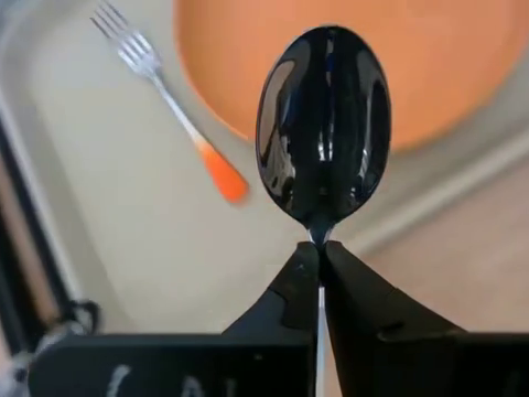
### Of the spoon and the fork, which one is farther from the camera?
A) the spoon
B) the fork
B)

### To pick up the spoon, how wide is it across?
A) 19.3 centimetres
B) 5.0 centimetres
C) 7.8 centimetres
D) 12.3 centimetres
B)

